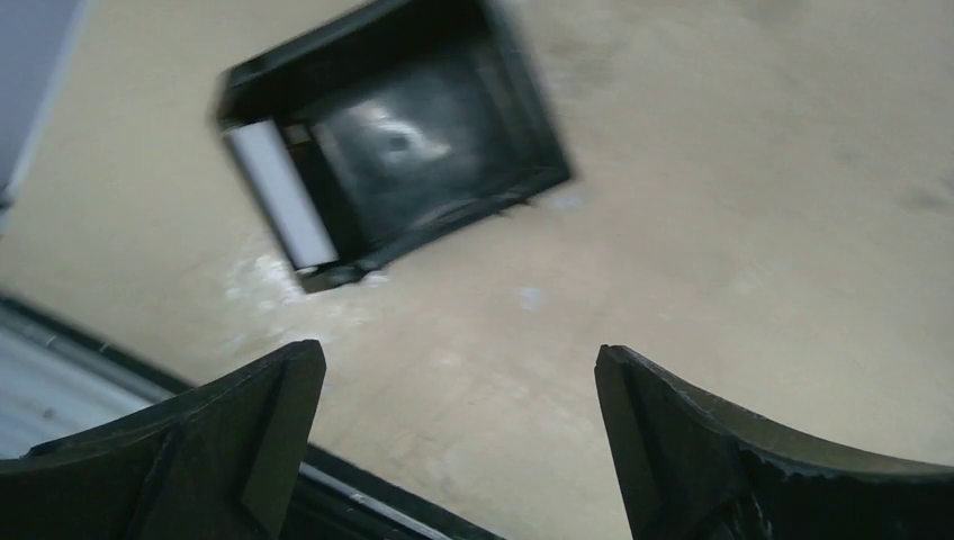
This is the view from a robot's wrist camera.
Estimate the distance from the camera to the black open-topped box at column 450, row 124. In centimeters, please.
approximately 31.8 cm

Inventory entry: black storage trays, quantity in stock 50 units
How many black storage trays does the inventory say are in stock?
The inventory lists 50 units in stock.

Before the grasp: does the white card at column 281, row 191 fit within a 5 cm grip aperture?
yes

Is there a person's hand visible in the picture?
No, there isn't.

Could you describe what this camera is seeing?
A slightly blurry view looks down on a beige, scuffed surface with a black open container near the top, holding a pale strip along one side. Two dark gripper fingers reach in from the bottom corners. A dark edge with a grey, metallic-looking strip runs across the lower left.

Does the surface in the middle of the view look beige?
Yes, it does.

